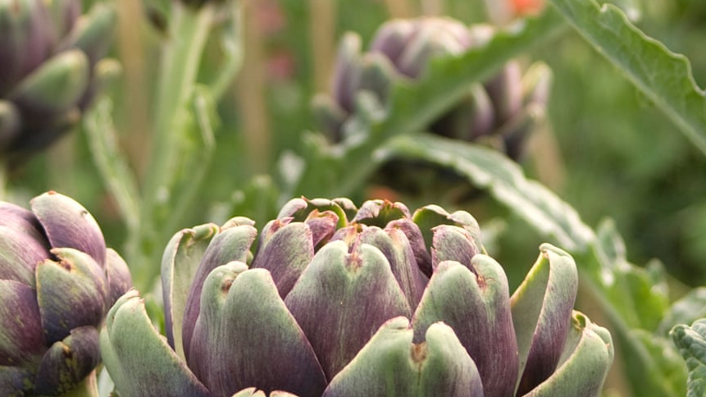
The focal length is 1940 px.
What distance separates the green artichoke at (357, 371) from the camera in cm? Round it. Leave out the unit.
38
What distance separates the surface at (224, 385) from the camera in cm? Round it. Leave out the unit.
39
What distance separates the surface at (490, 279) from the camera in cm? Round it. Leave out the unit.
39
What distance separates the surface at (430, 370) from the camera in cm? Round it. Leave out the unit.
38
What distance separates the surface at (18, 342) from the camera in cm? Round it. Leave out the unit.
43
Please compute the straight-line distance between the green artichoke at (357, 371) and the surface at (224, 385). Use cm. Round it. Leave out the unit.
3
